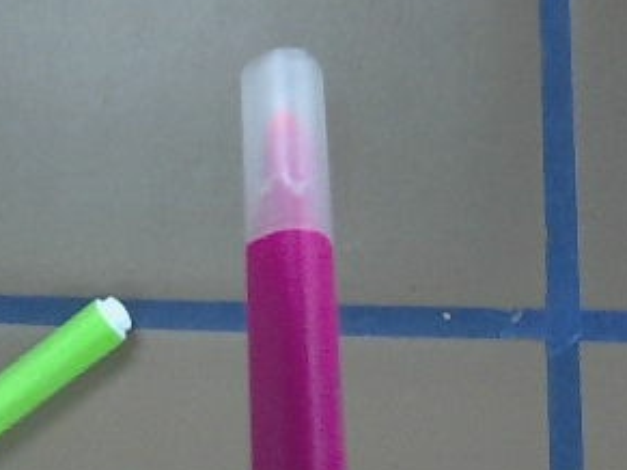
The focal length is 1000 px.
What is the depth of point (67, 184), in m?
0.342
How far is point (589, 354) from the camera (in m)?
0.308
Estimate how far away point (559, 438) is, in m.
0.303
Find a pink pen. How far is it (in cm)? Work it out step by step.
Pixel: (291, 274)
Endpoints: (250, 415), (341, 411)
Size in pixels = sqrt((341 - 250)^2 + (415 - 411)^2) = 91 px
Physical size: about 1.4 cm
Distance from the camera = focal length * physical size / size in pixels = 1000 * 1.4 / 91 = 15.4 cm
